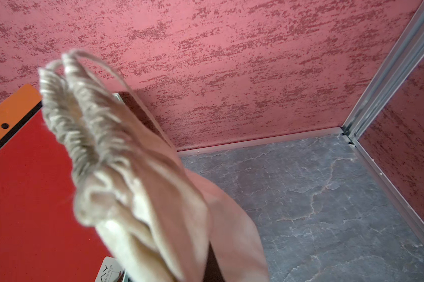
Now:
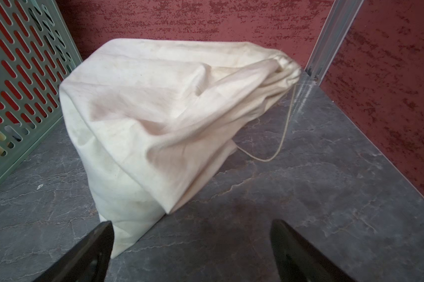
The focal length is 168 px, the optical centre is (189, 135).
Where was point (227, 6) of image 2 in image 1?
[270, 102]
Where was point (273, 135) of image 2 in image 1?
[328, 226]
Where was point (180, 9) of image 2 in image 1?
[230, 110]
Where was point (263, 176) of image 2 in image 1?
[327, 271]
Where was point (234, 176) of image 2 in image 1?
[305, 272]
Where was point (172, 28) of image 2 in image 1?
[223, 120]
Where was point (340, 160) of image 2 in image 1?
[387, 253]
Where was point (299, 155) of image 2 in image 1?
[352, 248]
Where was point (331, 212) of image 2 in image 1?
out of view
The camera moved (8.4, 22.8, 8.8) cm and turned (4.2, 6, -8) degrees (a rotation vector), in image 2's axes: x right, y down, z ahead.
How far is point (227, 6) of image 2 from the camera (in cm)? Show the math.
Same point in image 1: (270, 102)
Lens distortion: small, but non-square pixels can throw off triangulation
Estimated depth ~ 34.3 cm
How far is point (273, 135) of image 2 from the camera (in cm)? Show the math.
Same point in image 1: (328, 226)
Lens distortion: small, but non-square pixels can throw off triangulation
Estimated depth ~ 25.5 cm
